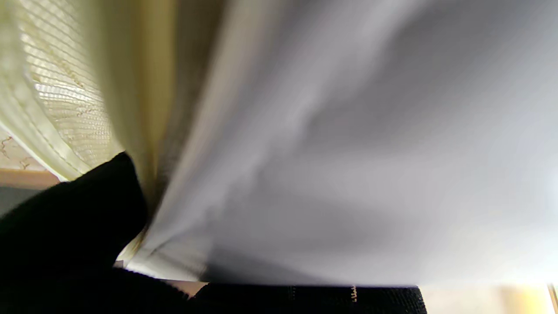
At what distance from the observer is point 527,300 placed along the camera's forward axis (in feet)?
1.380

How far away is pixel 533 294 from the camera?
42.4 cm

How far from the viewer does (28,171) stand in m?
0.415

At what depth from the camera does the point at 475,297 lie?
0.421 m

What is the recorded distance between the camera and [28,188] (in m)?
0.406

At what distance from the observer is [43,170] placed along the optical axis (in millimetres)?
415

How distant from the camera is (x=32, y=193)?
1.324 feet
